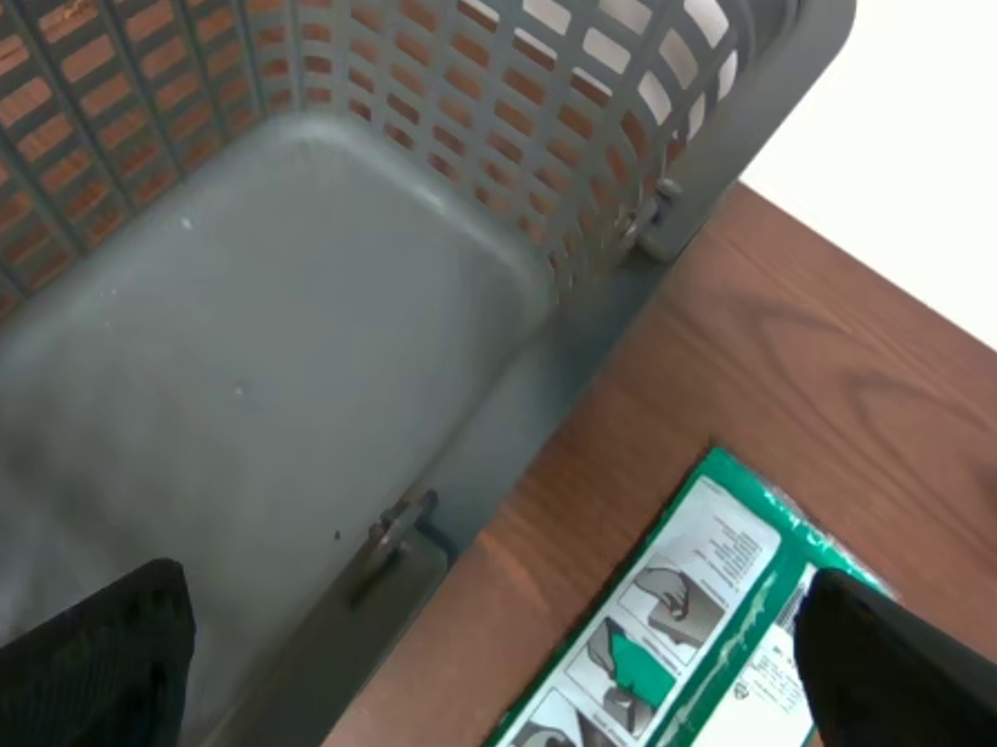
Does the green packet at column 669, row 676 appear to the left of the jaws? Reply YES or NO.
Answer:
NO
Which direction, right or left, would a robot push the grey basket at column 452, row 117 to get it to the green packet at column 669, row 676?
Answer:
right
Relative to the photo, should the green packet at column 669, row 676 be pushed down or up so it arrives at the grey basket at column 452, row 117?
Answer:
up
